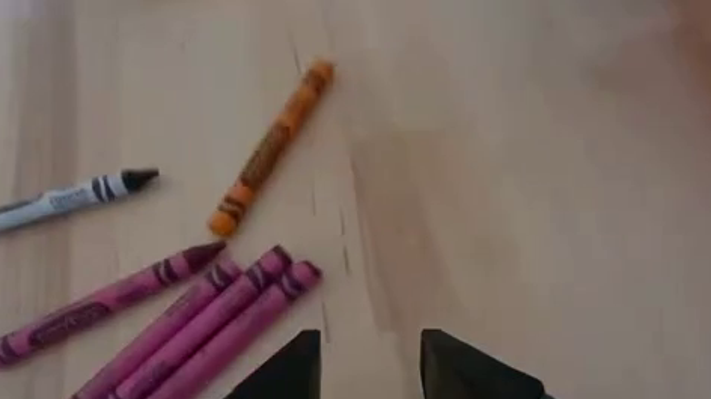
> If arms enter from the left and right edges of the photo and the nearer arm always does the grasp, should the left arm take the grey-white crayon at (41, 210)?
yes
> Sliding a ruler held flat across the picture from its top edge downward, which of the grey-white crayon at (41, 210) or the orange crayon at (270, 145) does the ruler reach first?
the orange crayon
> If the grey-white crayon at (41, 210) were reflected across the gripper in the camera view, which side of the gripper would it end up on, left or right?
right
